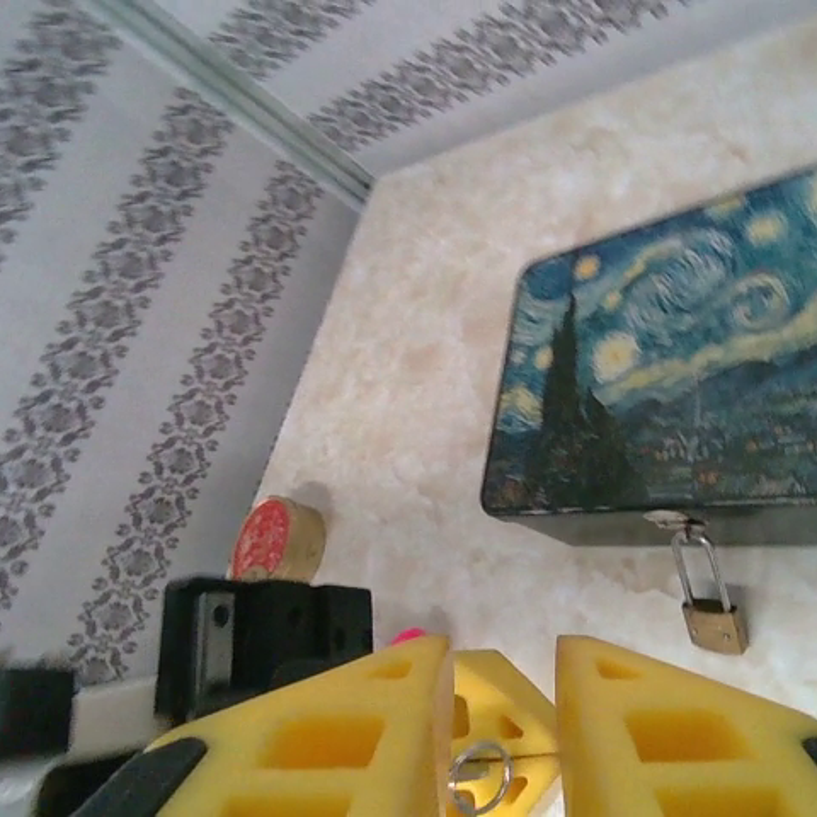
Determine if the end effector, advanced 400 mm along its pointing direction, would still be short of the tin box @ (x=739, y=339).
no
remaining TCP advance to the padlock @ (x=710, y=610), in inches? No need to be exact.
8
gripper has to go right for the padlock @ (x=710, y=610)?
yes
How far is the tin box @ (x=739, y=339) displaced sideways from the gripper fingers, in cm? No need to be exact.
right by 12
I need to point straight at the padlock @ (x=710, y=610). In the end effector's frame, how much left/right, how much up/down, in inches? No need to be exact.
right by 4 / down by 7
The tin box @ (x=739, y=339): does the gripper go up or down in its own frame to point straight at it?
down
